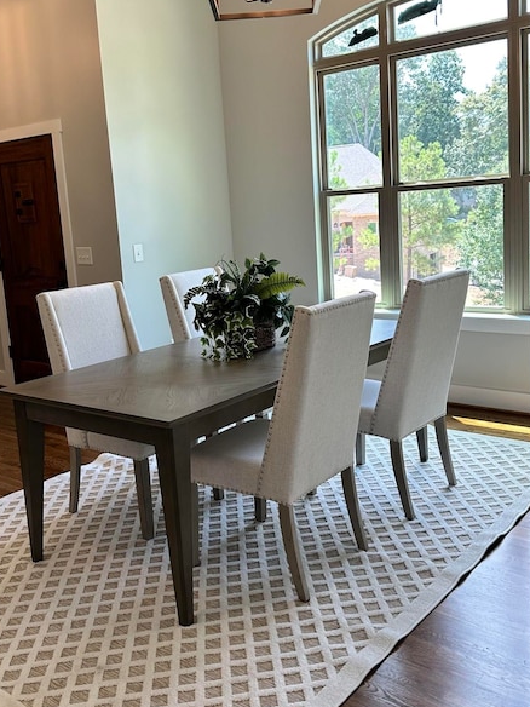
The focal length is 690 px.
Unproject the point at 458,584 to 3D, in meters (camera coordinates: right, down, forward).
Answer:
(0.69, 0.82, 2.51)

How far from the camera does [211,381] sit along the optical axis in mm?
2568

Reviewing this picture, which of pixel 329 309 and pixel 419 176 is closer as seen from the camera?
pixel 329 309

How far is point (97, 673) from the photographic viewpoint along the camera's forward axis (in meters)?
2.17

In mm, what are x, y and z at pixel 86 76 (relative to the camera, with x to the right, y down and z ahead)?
(-1198, -1856, 4509)

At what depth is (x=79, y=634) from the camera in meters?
2.36

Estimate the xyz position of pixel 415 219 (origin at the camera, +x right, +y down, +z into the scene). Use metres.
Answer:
(1.03, -0.91, 4.62)

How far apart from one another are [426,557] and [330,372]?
0.90m

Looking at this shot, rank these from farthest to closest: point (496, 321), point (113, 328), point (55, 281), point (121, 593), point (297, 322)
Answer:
point (55, 281) > point (496, 321) > point (113, 328) > point (121, 593) > point (297, 322)

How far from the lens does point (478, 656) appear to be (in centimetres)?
213

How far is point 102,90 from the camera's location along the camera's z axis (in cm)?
444

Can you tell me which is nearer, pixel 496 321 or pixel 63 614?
pixel 63 614

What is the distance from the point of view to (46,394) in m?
2.56

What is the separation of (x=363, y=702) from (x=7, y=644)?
1.18 meters

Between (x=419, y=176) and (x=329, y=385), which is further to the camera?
(x=419, y=176)

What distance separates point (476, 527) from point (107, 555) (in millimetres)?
1529

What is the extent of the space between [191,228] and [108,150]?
0.90m

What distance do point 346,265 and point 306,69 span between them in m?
1.43

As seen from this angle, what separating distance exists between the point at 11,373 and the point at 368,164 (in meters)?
3.37

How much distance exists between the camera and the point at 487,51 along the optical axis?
13.5 feet

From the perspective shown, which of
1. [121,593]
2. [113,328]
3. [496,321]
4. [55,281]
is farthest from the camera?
[55,281]

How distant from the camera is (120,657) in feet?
7.32

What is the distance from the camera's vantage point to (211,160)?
525 centimetres
